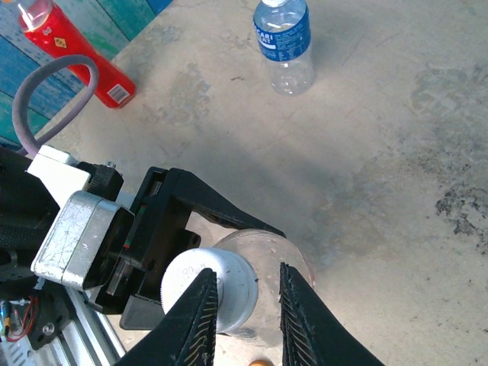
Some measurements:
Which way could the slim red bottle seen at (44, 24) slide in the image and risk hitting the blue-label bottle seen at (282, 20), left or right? Right
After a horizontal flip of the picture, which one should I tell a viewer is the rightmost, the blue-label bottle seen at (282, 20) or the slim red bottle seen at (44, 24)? The slim red bottle
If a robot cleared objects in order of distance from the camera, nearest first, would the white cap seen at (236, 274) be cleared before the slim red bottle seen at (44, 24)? Yes
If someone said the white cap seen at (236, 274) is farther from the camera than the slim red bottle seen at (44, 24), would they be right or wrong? Wrong
